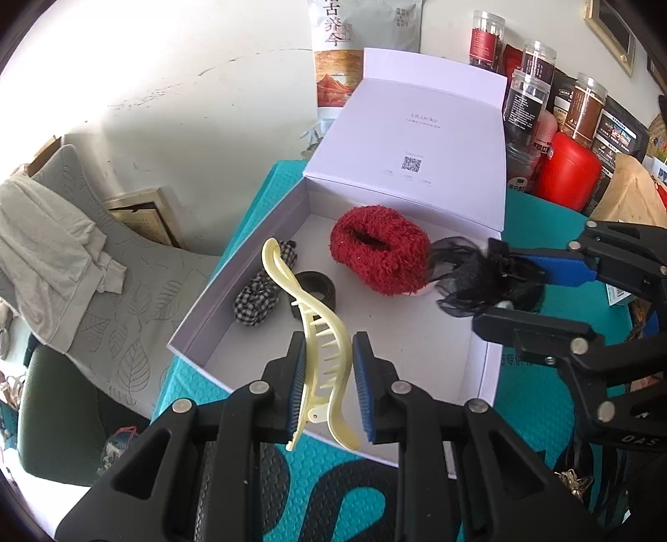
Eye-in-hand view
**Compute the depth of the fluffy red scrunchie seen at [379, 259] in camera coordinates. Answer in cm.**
20.2 cm.

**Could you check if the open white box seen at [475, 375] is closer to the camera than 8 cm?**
Nope.

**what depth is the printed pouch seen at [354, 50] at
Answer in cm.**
30.7 cm.

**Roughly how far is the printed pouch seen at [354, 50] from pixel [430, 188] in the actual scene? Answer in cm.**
28.5 cm.

